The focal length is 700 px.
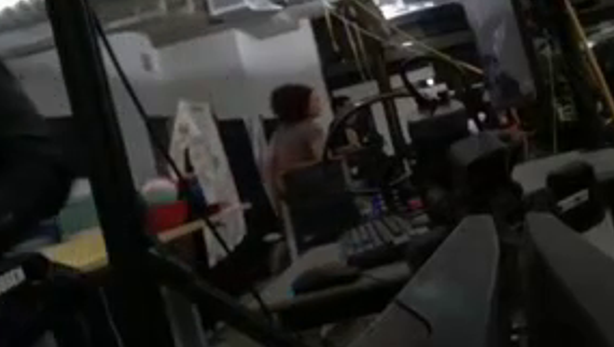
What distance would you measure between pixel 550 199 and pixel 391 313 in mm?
566

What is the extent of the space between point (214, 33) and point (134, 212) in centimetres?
440.5

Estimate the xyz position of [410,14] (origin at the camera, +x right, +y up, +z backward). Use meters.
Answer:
(0.730, 1.120, -4.847)

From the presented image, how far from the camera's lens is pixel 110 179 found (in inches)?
30.69

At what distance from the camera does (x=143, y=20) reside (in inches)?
200.09

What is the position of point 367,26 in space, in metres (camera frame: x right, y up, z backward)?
(0.426, 1.014, -4.831)

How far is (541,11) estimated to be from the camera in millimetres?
1162

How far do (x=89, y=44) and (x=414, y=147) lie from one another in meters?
0.338

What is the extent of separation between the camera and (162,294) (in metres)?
0.813

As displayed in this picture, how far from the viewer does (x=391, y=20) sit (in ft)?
16.045

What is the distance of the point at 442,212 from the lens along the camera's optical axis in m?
0.652

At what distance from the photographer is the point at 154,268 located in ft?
2.635

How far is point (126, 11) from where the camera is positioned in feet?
16.629

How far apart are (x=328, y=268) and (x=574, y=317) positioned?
3.945 ft

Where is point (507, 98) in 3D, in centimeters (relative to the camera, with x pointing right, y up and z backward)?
(32.1, 12.0, -108.8)

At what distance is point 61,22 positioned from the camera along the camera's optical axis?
2.384ft
